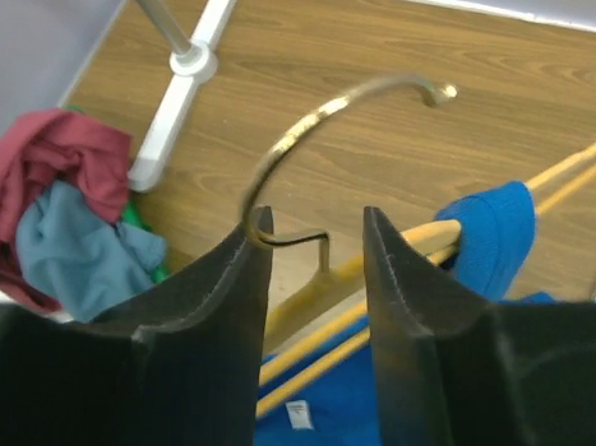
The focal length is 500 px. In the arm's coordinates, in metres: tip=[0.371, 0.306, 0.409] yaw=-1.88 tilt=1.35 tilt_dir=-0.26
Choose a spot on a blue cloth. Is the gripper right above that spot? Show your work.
Blue cloth: pixel (86, 261)
Spot straight below the gripper: (412, 349)
Gap right in the image: about -0.302 m
Gap up in the image: about 0.077 m
Image right, in the arm's axes = (cos(yaw), sin(yaw)) = (cos(-1.88), sin(-1.88)) = (-0.304, -0.953)
Image up, in the arm's axes = (-sin(yaw), cos(yaw)) = (0.953, -0.304)
Move = gap right * image right + gap up * image up = -0.302 * (-0.304, -0.953) + 0.077 * (0.953, -0.304) = (0.165, 0.264) m
New position = tip + move = (0.371, 0.306) + (0.165, 0.264) = (0.536, 0.570) m
Distance to move = sqrt(0.165^2 + 0.264^2) = 0.311 m
Lined up (within 0.02 m)? 0.311 >= 0.02, so no
